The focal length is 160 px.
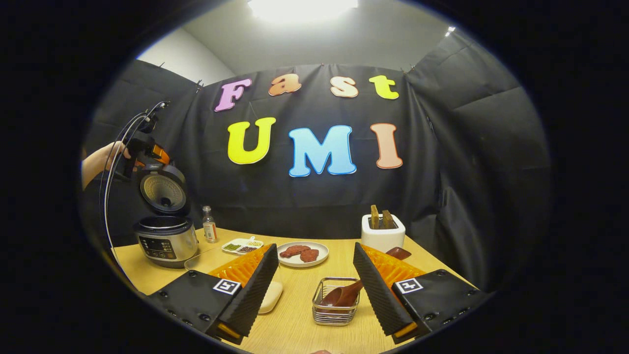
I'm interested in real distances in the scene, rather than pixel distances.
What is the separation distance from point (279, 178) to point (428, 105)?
1122mm

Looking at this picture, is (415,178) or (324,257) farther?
(415,178)

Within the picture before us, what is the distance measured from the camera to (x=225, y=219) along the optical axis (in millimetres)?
824

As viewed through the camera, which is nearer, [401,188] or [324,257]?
[324,257]

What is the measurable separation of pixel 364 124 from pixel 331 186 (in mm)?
460

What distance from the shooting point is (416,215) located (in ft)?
2.461

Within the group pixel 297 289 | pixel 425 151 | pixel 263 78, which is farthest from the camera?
pixel 263 78

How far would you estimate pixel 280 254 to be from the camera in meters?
0.503

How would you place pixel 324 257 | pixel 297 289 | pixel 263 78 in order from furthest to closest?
1. pixel 263 78
2. pixel 324 257
3. pixel 297 289

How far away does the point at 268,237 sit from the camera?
0.734 meters

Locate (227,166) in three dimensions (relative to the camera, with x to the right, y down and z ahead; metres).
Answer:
(-0.535, -0.092, 0.839)

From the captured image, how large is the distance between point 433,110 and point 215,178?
4.884ft

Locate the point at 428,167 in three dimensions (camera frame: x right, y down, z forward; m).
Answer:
(0.660, -0.087, 0.751)

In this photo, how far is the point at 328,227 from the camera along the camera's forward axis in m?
0.783

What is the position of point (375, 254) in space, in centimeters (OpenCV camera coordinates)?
(5.1, 7.2, 11.3)

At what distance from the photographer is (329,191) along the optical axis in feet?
2.628

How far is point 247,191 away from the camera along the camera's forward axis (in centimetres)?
82.6

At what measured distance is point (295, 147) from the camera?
83.0 cm

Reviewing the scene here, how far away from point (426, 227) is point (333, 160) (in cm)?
70.2

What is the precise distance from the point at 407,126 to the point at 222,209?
1.306 m

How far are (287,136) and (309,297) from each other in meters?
0.840

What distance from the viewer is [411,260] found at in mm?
397

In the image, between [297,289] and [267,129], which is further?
[267,129]
